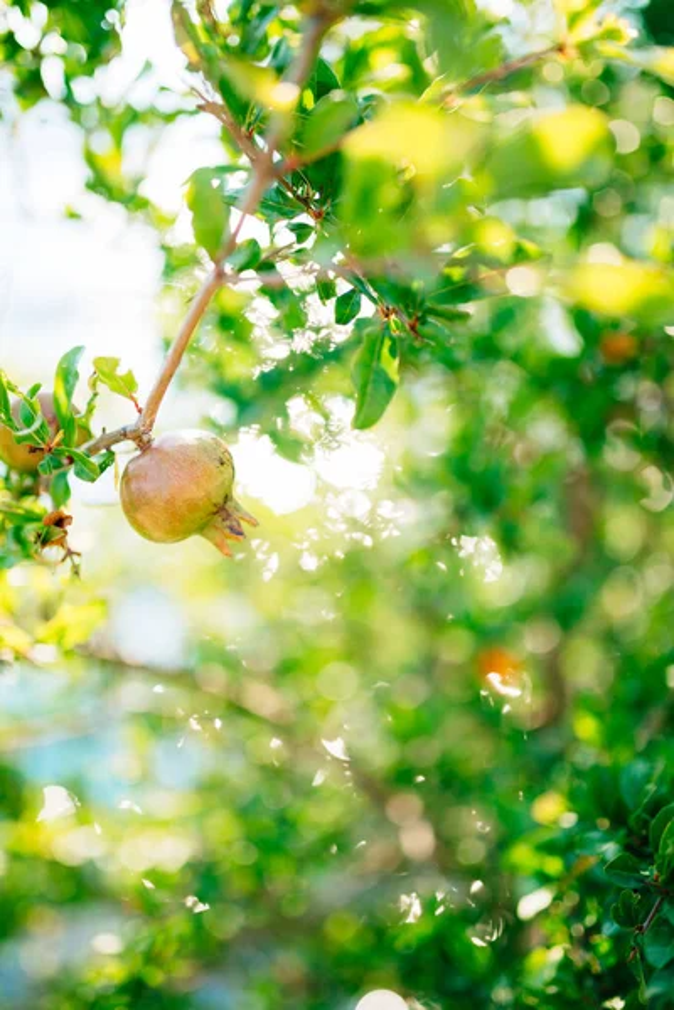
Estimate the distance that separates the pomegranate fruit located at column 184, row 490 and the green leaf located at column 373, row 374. Approximately 141 millimeters
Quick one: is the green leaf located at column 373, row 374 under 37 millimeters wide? Yes
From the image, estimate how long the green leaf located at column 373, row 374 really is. Approximately 62 millimeters
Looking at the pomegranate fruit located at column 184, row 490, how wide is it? Approximately 76 millimeters
